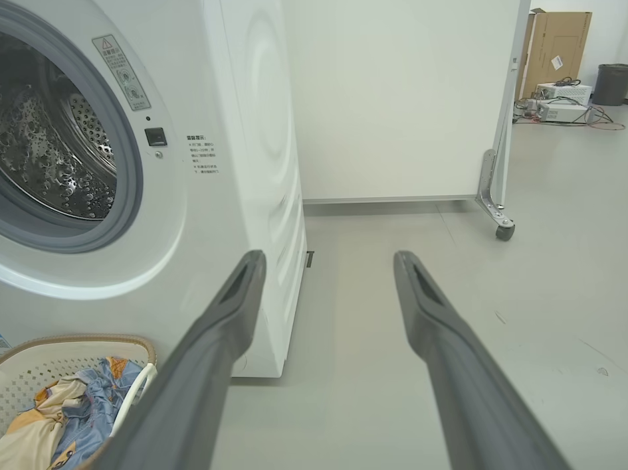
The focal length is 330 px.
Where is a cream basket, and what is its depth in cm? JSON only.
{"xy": [49, 358], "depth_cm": 55.4}
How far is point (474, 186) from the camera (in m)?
1.056
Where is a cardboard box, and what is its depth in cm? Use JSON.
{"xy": [557, 29], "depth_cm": 230.8}
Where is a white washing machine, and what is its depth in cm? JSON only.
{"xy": [91, 166], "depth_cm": 69.6}
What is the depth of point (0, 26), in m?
0.321
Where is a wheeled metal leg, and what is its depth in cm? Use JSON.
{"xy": [490, 158], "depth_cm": 99.7}
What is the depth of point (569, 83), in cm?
237.3
